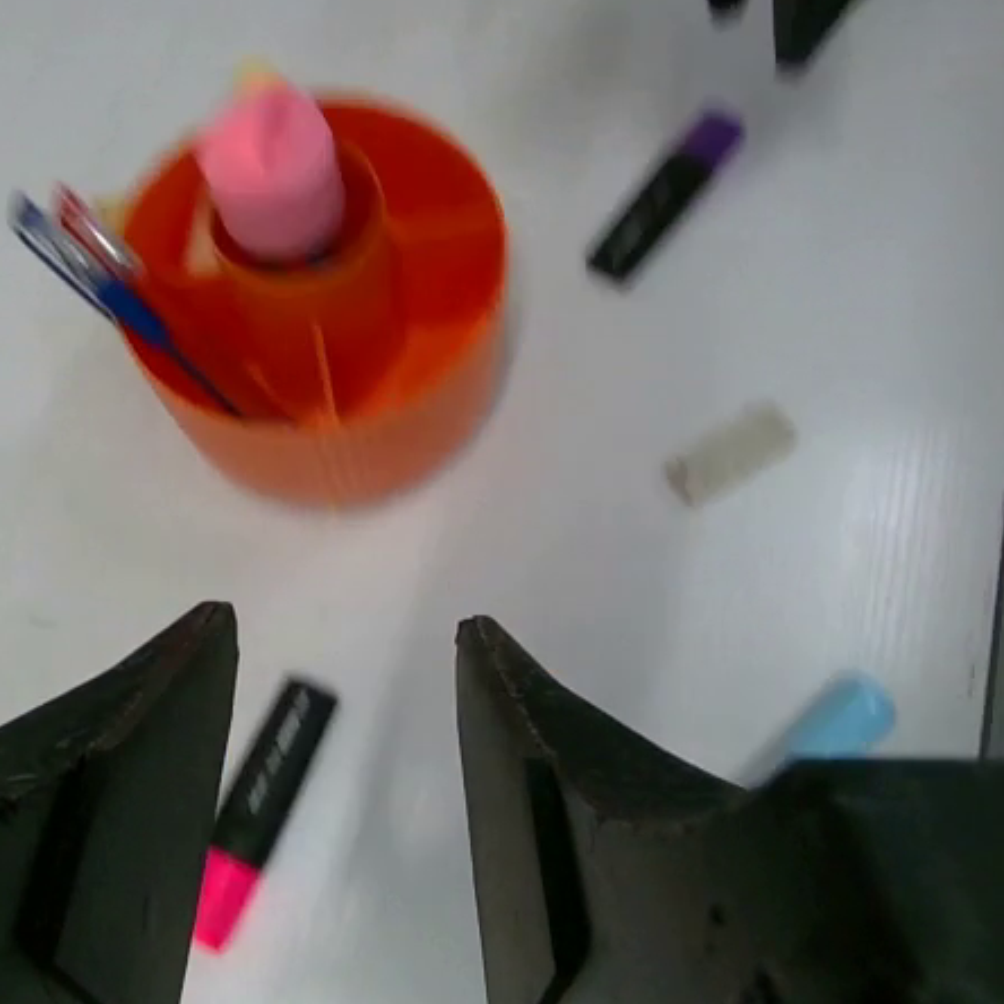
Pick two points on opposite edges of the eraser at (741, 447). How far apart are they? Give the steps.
Physical span ≈ 6.0 cm
Endpoints: (672, 488), (787, 421)
Apparent span = √((787 − 672)² + (488 − 421)²) = 133 px
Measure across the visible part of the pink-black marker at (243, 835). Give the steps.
Physical span ≈ 10.3 cm
Endpoints: (196, 940), (311, 687)
Apparent span = √((311 − 196)² + (940 − 687)²) = 278 px
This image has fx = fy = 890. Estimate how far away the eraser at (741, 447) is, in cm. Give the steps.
Distance = focal length × physical span / apparent span = 890 × 6.0 / 133 = 40.2 cm
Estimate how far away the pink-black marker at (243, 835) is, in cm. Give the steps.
Distance = focal length × physical span / apparent span = 890 × 10.3 / 278 = 33.0 cm
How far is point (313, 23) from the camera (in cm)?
50.0
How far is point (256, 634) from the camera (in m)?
0.380
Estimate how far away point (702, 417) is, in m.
0.398
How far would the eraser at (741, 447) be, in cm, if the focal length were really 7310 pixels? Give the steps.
Distance = focal length × physical span / apparent span = 7310 × 6.0 / 133 = 329.8 cm
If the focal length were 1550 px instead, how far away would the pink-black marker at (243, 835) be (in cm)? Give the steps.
Distance = focal length × physical span / apparent span = 1550 × 10.3 / 278 = 57.4 cm
